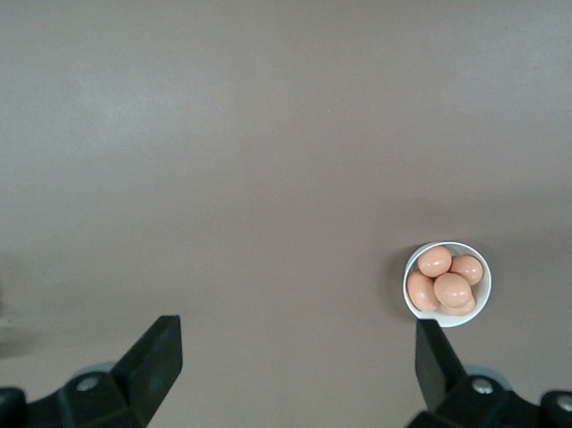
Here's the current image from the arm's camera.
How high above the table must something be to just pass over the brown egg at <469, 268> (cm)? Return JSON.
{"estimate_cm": 4.9}
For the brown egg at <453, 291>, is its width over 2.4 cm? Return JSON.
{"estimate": true}
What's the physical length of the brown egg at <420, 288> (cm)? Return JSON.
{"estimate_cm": 5.5}
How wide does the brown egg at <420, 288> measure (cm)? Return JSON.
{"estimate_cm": 3.4}
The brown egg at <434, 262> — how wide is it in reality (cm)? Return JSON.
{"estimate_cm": 4.6}
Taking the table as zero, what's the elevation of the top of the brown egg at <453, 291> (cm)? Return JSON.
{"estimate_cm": 7.0}
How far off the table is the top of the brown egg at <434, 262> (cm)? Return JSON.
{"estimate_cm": 4.8}
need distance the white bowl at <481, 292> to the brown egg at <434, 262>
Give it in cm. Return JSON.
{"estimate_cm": 8.1}
